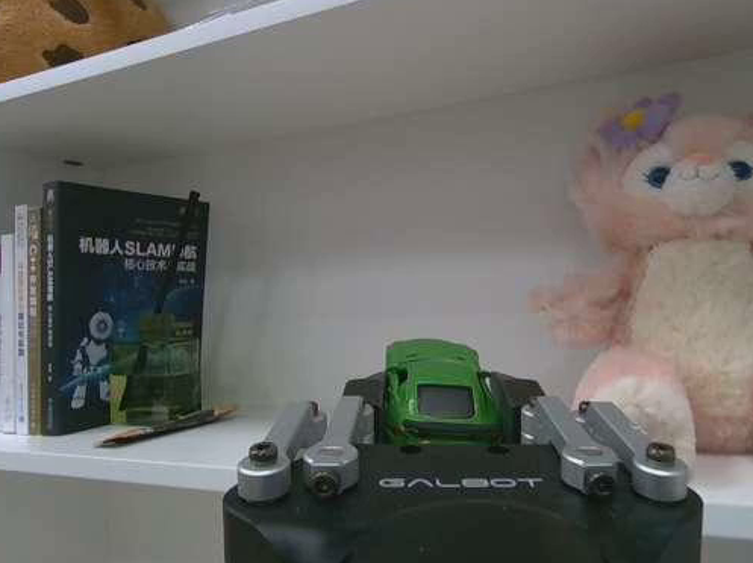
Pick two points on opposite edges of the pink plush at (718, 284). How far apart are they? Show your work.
True size ≈ 24.0 cm
Opposite edges: (718, 117), (718, 451)
Size in pixels = 451 - 117 = 334 px
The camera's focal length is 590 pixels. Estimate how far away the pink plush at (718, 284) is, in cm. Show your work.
Depth = focal length · true size / size in pixels = 590 · 24.0 / 334 = 42.4 cm
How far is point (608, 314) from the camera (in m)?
0.443
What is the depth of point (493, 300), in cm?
60.3
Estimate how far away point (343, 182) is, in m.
0.678
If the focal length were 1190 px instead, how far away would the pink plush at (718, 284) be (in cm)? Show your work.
Depth = focal length · true size / size in pixels = 1190 · 24.0 / 334 = 85.5 cm
